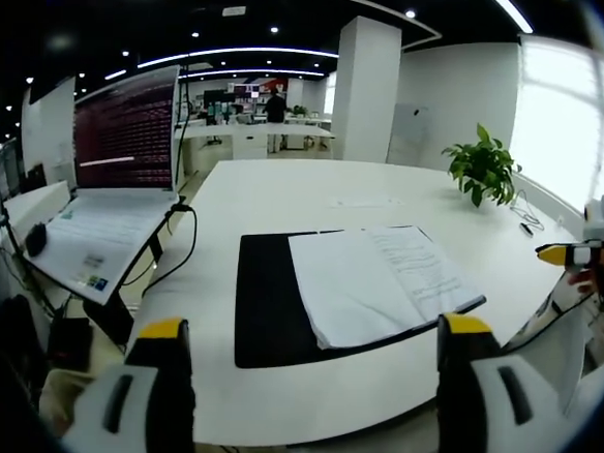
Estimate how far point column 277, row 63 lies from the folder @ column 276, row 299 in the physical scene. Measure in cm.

I'd say 739.3 cm.

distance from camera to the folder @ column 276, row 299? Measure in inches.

Looks like 13.8 in.

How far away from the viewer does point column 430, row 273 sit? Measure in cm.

Depth: 39.5 cm.

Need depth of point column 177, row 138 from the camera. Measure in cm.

Point column 177, row 138 sits about 217.2 cm away.

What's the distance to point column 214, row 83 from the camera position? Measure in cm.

That's 564.4 cm.

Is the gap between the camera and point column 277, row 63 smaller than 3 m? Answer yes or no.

no

